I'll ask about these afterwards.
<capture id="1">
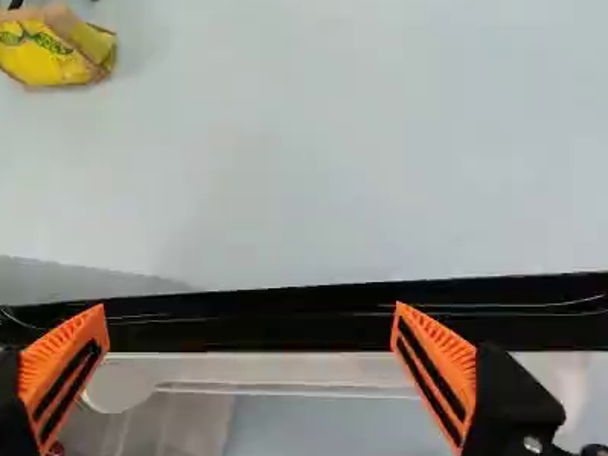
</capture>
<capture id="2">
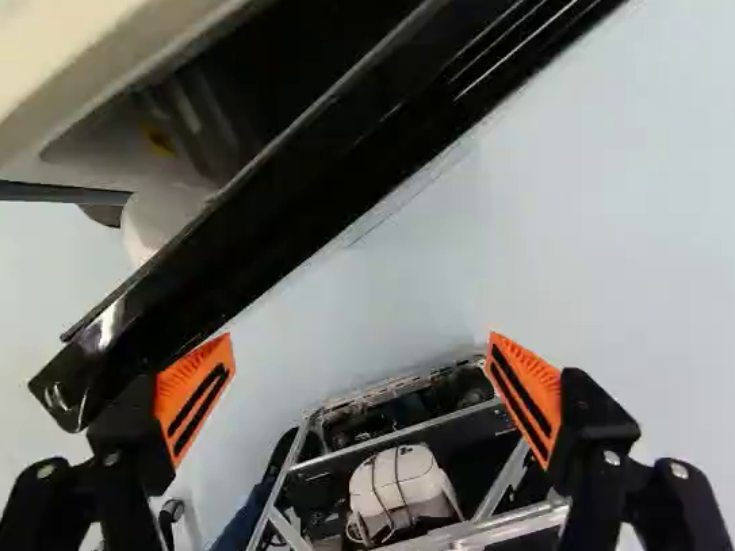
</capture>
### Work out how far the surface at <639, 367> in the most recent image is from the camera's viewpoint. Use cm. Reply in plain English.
Looks like 92 cm.

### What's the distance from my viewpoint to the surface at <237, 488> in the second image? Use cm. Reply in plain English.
110 cm.

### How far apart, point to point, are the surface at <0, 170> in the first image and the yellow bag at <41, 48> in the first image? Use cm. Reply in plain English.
~54 cm

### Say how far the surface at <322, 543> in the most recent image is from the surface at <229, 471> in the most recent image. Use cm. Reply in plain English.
The distance is about 69 cm.

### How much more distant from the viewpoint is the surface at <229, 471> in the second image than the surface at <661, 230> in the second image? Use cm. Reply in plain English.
Close to 24 cm.

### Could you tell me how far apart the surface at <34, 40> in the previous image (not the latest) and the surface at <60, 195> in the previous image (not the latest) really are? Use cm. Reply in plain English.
About 56 cm apart.

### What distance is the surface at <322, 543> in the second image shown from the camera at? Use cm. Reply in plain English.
The camera is 56 cm from the surface at <322, 543> in the second image shown.

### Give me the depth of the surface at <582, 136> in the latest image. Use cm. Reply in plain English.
Looks like 83 cm.

